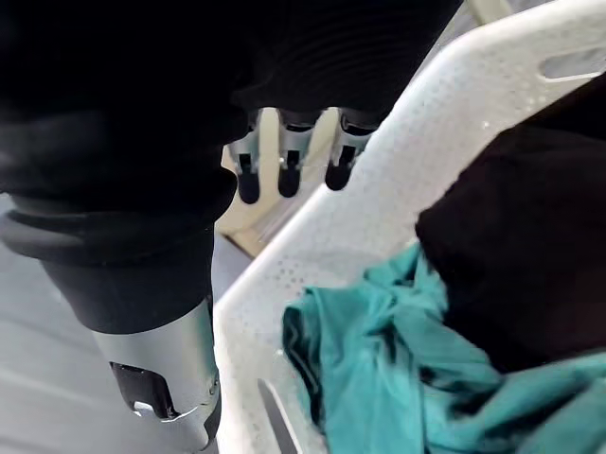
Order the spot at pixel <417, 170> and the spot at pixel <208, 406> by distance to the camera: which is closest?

Weighing the spot at pixel <417, 170> against the spot at pixel <208, 406> for camera distance, the nearer is the spot at pixel <208, 406>.

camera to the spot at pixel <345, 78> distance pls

The range from the camera to the spot at pixel <345, 78> is 0.063 m.

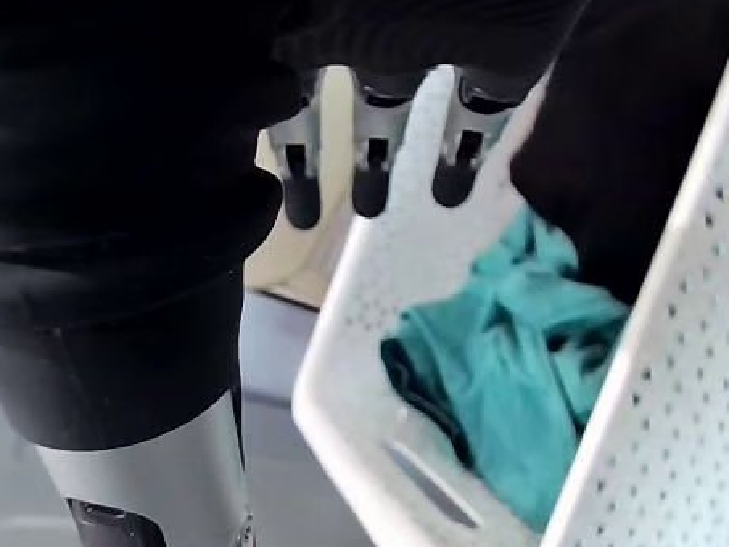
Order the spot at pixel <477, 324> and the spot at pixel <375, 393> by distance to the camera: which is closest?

Weighing the spot at pixel <477, 324> against the spot at pixel <375, 393> for camera distance, the nearer is the spot at pixel <477, 324>.

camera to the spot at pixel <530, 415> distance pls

The range from the camera to the spot at pixel <530, 415> is 0.235 m.

